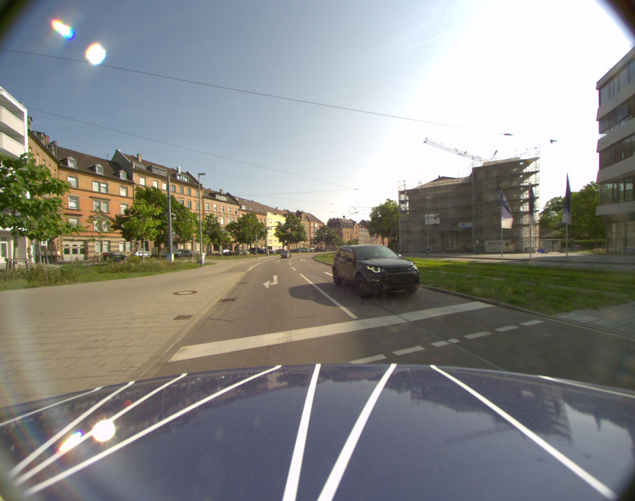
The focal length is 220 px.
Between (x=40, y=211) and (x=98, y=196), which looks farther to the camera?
(x=98, y=196)

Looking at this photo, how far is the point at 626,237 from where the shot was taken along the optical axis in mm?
26129

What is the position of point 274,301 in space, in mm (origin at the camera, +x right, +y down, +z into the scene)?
(-1488, 1615, 7444)

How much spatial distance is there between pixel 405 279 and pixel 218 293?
6853mm

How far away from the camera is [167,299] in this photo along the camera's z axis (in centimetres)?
766

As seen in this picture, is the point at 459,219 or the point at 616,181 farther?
the point at 459,219

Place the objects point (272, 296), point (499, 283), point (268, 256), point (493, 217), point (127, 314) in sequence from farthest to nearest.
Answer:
point (268, 256)
point (493, 217)
point (499, 283)
point (272, 296)
point (127, 314)

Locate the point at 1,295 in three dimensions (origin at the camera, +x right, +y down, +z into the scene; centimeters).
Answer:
(-1135, 152, 798)

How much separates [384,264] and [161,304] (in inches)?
279

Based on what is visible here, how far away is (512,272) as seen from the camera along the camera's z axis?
12.0 metres

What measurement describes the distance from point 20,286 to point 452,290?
54.1 feet

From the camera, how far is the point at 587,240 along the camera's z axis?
1864 inches

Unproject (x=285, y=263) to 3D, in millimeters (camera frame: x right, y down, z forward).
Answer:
(-4136, 1239, 27613)

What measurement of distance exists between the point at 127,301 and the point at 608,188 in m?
43.7

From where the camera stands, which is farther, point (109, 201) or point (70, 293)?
point (109, 201)

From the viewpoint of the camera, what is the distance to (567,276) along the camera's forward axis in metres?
9.71

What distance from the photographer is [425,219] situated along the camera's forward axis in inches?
1669

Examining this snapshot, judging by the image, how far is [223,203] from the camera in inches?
2618

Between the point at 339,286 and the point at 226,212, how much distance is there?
66.4 m

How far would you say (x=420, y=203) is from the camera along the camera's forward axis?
144 feet

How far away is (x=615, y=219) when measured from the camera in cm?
2684

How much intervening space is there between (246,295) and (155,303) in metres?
2.82

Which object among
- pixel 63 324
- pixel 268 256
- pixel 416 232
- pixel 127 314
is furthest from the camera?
pixel 268 256
